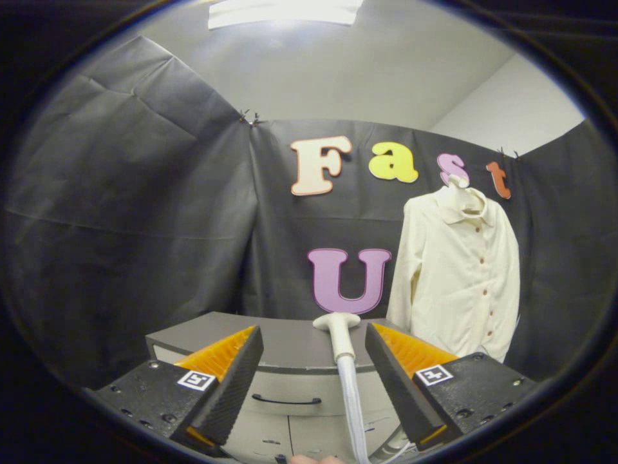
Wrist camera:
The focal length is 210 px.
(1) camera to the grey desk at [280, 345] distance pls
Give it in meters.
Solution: Approximately 0.358 m
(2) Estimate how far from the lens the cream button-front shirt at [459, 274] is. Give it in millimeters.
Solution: Approximately 419 mm
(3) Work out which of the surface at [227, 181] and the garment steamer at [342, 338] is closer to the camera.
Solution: The garment steamer at [342, 338]
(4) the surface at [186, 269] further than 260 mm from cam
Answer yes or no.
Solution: Yes
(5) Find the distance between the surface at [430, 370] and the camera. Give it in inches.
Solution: Approximately 2.5 in
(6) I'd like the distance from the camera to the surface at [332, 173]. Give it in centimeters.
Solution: Approximately 85.3 cm
